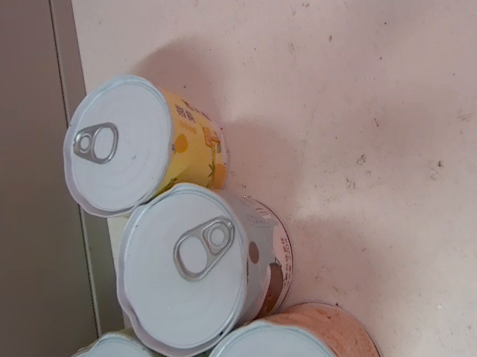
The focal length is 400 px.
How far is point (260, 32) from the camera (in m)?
0.27
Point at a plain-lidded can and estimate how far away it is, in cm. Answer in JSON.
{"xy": [203, 262], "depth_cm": 18.7}
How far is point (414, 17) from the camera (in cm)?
23.0
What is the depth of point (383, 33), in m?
0.23
